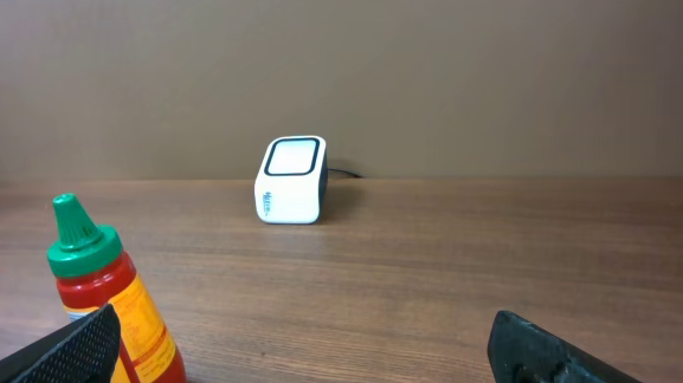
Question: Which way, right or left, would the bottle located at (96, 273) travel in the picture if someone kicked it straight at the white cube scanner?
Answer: right

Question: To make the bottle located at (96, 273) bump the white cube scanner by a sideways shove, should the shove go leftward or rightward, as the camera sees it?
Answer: rightward

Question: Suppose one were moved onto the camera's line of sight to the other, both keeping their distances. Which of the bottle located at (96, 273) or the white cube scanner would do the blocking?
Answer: the bottle

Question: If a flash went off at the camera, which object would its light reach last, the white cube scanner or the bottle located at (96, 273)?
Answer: the white cube scanner

